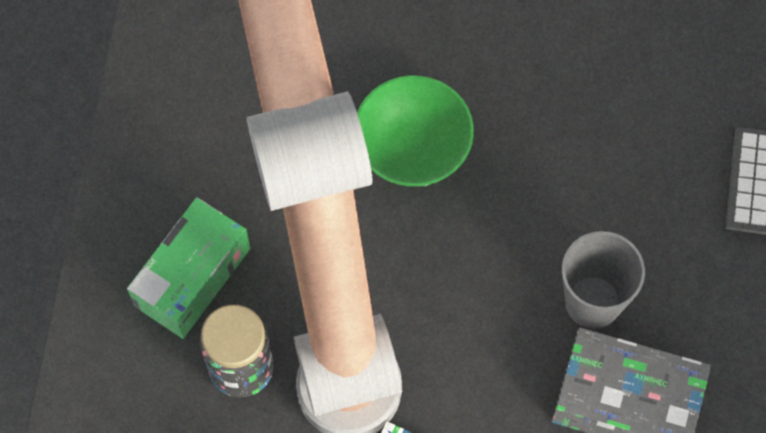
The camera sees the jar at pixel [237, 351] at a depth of 2.05 m.
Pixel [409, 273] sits 2.21 m from the camera.
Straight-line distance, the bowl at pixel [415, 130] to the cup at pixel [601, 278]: 0.28 m.
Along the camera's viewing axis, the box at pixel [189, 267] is 2.14 m out.
